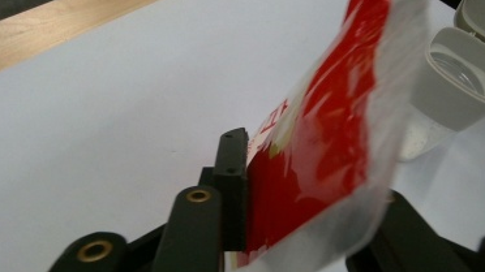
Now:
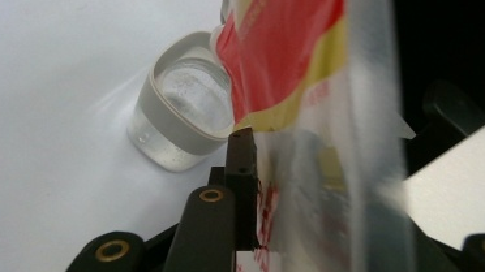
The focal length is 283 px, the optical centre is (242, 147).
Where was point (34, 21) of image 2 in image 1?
[278, 51]
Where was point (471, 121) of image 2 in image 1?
out of view
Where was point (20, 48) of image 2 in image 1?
[274, 69]
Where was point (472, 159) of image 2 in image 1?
out of view
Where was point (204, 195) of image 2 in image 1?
on the gripper
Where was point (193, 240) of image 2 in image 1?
on the gripper
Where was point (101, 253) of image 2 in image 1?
on the gripper
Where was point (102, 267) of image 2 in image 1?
on the gripper
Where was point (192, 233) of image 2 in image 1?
on the gripper
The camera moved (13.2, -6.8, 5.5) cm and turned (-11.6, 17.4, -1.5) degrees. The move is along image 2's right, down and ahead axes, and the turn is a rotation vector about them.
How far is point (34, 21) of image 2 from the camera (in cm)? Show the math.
Match in image 1: (278, 51)
Lens distortion: small
Without the rotation = (278, 51) rotated by (11.6, -17.4, 1.5) degrees = (194, -20)
Disparity in x = 194 - 34 = 160 px
Pixels from centre = 194 - 242 = -48 px
Depth = (focal length * move right - pixels from centre * move ahead) / disparity = (283 * 13.2 - (-48) * 5.5) / 160 = (3735.6 - (-264)) / 160 = 3999.6 / 160 = 25.0 cm
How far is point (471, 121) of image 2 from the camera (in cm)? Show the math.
Match in image 1: out of view, so can't triangulate
Depth ≈ 40.2 cm
